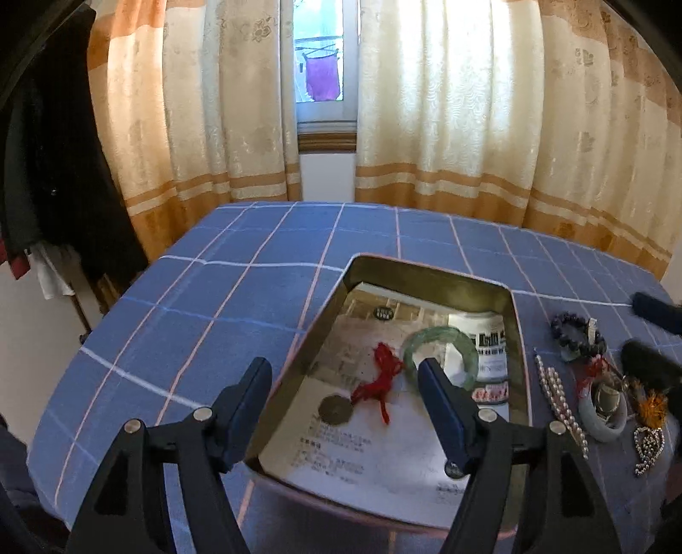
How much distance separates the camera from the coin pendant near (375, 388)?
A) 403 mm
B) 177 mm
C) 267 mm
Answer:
B
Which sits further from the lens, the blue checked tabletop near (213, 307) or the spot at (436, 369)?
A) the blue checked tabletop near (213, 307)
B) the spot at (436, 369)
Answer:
A
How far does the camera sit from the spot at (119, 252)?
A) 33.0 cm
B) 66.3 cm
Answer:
B
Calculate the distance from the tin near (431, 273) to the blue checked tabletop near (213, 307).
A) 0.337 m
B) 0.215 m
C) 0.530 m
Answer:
B
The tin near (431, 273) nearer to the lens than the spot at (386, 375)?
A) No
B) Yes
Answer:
A
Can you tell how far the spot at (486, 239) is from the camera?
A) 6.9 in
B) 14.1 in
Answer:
B
